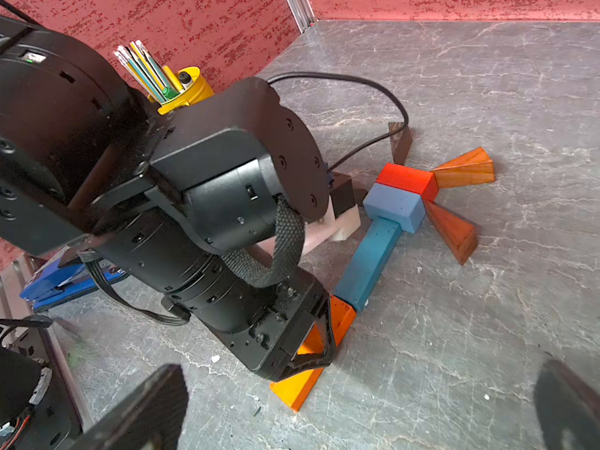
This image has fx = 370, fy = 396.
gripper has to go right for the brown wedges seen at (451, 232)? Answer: yes
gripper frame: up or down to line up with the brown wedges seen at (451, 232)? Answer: down
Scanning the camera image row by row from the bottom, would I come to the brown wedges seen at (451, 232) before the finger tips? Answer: no
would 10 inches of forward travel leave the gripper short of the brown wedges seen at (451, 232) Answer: no
